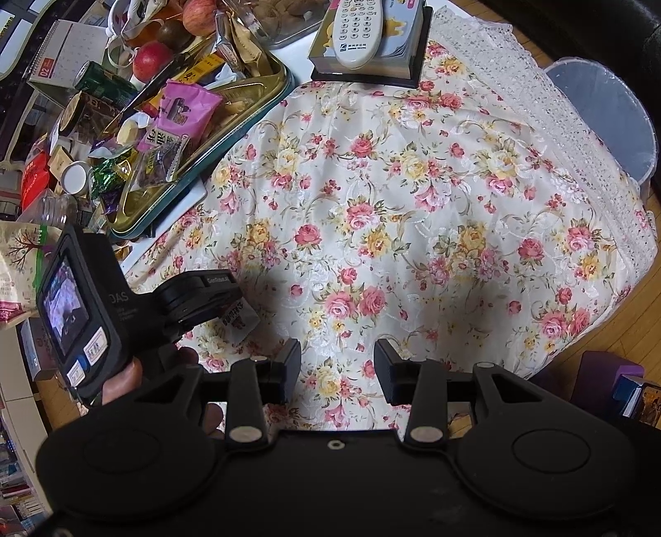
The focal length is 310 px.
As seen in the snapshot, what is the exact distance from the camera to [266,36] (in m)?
0.32

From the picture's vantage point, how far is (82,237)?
0.452 feet

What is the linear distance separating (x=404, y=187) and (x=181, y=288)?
0.21 metres

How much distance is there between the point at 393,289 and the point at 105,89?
0.56m

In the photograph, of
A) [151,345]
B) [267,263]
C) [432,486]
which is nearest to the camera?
[432,486]

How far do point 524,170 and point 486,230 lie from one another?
0.07m

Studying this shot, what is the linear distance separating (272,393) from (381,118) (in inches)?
11.19

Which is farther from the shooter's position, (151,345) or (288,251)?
(288,251)

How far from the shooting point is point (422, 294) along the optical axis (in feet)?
0.88

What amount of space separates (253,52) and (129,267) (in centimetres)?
32.6

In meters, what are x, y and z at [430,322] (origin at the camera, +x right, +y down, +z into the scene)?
(0.081, 0.045, 0.260)

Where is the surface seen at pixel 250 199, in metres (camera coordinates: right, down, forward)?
(-0.095, -0.077, 0.317)

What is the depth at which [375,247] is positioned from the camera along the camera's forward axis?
11.33 inches

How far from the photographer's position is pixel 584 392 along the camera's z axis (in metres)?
0.40

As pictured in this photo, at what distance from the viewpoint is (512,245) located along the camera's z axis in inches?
9.89

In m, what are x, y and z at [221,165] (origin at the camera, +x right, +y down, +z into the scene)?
(-0.133, -0.121, 0.319)

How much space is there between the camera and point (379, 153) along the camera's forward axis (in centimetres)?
29.0

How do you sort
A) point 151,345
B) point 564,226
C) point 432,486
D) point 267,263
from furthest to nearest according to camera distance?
point 267,263 > point 564,226 > point 151,345 > point 432,486

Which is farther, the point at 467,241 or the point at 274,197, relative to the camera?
the point at 274,197

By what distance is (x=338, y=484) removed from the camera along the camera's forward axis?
0.146 ft

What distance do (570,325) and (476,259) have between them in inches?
4.66

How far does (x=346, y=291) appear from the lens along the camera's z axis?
0.29 m

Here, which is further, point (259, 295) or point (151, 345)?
point (259, 295)
